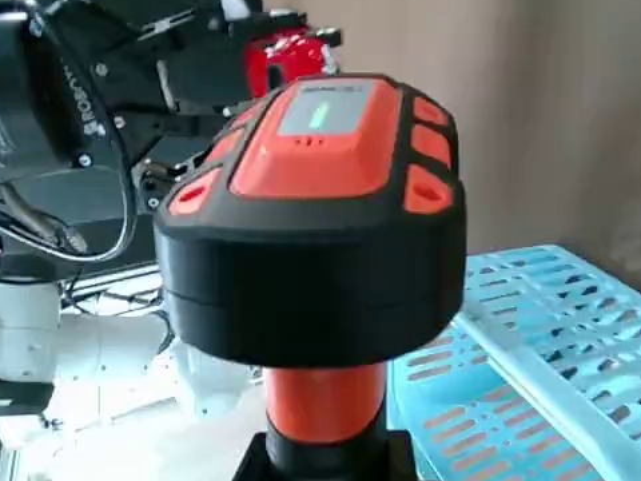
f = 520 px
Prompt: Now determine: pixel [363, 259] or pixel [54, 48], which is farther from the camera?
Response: pixel [54, 48]

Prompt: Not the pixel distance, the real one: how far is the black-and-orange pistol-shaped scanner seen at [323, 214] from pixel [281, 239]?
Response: 0.010 meters

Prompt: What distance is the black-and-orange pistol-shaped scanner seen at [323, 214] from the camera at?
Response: 0.100 meters

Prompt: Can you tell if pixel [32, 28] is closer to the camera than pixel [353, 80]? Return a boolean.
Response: false

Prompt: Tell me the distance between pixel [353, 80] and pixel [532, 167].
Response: 0.397 meters

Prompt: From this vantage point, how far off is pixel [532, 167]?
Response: 0.503 meters

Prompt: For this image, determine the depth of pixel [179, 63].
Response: 0.294 meters

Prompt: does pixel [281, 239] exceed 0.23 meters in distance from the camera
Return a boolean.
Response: false

